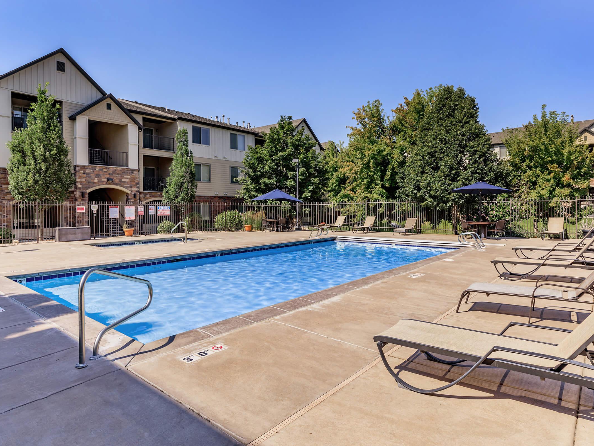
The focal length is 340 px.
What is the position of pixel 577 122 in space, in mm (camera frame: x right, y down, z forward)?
(30811, -11073, 36747)

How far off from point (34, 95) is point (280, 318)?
21.9 m

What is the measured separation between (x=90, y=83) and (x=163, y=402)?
2449 cm

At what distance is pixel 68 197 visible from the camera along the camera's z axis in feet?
65.8

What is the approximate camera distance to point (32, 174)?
634 inches

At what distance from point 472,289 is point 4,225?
22.2m

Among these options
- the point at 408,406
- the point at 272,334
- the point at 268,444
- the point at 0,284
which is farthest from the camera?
the point at 0,284

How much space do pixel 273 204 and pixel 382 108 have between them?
442 inches

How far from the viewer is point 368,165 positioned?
25468 millimetres

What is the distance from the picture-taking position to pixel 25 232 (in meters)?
19.4

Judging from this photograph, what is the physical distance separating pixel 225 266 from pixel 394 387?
29.7ft

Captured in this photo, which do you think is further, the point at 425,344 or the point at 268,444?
the point at 425,344

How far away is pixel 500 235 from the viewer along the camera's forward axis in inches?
670

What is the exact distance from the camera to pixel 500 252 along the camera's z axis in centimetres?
1106

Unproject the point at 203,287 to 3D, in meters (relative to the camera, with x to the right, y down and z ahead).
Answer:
(-2.37, 1.65, 8.75)

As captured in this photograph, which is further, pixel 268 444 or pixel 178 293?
pixel 178 293

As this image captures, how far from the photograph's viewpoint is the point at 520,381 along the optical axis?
287 centimetres

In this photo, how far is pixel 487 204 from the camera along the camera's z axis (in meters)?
18.6

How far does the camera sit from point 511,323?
3.53m

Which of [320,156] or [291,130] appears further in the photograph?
[320,156]

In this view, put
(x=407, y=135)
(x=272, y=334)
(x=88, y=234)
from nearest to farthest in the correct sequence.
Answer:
(x=272, y=334), (x=88, y=234), (x=407, y=135)

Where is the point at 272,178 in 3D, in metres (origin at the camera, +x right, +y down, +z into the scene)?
(-1.82, -3.27, 25.29)

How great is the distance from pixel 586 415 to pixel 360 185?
24.3 m
